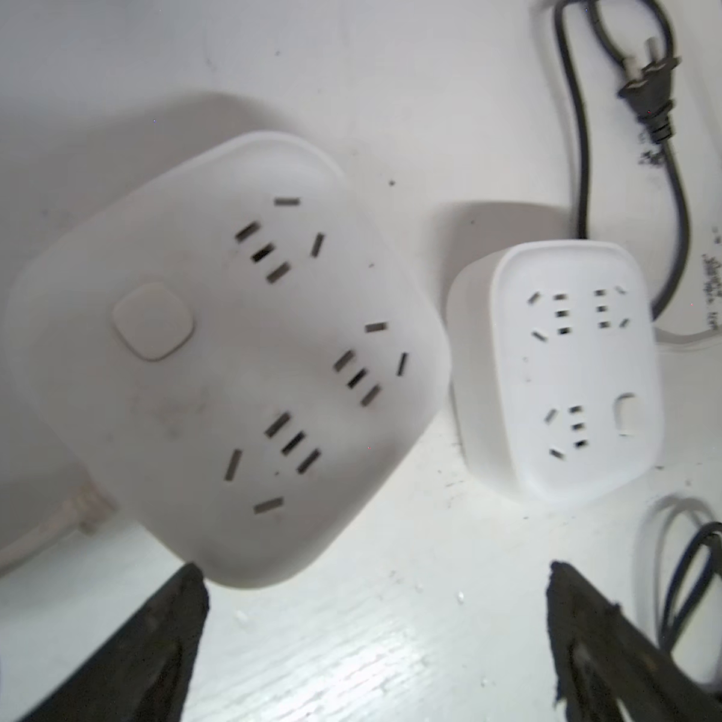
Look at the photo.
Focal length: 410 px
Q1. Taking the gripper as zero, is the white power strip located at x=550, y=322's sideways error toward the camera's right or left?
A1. right

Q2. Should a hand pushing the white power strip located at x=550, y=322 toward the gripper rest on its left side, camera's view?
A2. no

